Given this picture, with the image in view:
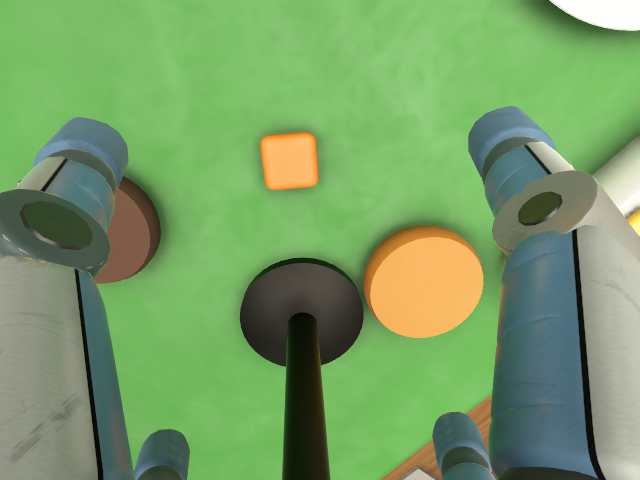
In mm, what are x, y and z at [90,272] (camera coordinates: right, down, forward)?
(-43, 6, 73)

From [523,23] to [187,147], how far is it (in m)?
0.283

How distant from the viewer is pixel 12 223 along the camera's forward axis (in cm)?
6.5

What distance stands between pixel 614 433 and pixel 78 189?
0.103 m

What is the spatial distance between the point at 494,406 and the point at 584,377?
0.044 feet

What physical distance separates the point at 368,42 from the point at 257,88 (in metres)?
0.093

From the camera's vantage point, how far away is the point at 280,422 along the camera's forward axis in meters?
0.439

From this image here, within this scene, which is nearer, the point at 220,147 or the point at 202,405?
the point at 220,147

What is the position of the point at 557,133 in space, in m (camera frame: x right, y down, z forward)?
(0.205, -0.092, 0.332)

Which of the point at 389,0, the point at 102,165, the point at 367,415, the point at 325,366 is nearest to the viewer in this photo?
the point at 102,165

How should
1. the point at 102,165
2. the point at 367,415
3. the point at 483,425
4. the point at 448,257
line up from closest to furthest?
the point at 102,165, the point at 448,257, the point at 367,415, the point at 483,425

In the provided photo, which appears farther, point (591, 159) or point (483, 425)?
point (483, 425)

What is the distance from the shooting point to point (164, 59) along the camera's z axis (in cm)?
29.4

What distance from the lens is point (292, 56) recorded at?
298 mm

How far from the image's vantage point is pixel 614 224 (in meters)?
0.069

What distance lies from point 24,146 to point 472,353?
462 mm

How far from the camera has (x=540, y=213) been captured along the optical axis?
0.075 metres

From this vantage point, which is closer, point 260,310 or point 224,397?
point 260,310

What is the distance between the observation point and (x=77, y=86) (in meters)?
0.298

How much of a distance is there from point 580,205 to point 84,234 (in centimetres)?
9.3

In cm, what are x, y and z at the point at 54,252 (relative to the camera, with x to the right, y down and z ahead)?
(-4.6, 0.2, 6.7)

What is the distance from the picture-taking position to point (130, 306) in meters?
0.372

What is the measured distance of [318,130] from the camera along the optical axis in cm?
32.0
